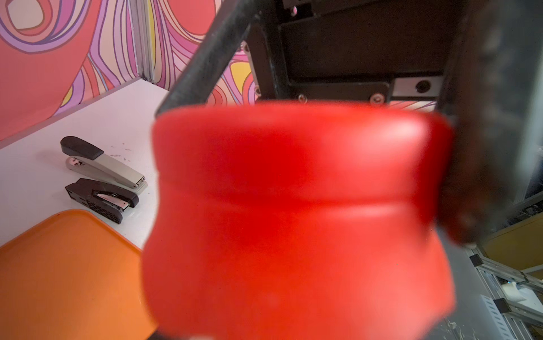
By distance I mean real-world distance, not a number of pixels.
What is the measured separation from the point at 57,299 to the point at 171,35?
0.664m

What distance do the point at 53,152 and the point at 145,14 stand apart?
1.501ft

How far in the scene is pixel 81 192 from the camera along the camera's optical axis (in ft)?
1.104

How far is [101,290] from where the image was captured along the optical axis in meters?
0.281

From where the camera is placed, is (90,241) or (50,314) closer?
(50,314)

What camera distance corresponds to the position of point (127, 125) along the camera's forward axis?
502mm

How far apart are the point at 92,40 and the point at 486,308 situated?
1225mm

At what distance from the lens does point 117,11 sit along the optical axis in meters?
0.528

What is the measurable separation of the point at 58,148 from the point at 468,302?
103.6 cm

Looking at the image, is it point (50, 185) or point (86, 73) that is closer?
point (50, 185)

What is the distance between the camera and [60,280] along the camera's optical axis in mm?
274

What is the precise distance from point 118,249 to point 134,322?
4.39 inches

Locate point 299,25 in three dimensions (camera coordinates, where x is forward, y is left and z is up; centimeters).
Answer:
(9.3, -1.3, 6.4)

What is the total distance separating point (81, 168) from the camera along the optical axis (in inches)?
14.95

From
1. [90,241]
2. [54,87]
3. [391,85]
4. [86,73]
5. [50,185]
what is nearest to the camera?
[391,85]

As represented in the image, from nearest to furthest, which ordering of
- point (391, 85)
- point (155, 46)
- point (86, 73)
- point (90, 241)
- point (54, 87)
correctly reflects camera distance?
point (391, 85) → point (90, 241) → point (54, 87) → point (86, 73) → point (155, 46)

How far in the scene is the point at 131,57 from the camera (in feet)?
2.059

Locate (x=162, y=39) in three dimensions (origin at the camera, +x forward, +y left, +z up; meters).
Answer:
(0.623, 0.362, 0.391)

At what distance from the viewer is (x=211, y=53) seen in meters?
0.064

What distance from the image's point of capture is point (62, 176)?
36.6 cm

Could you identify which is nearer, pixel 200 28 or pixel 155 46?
pixel 200 28

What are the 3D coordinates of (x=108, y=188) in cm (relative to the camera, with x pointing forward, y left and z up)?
(35.3, 30.6, -3.8)

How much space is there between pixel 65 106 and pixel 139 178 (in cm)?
32.5
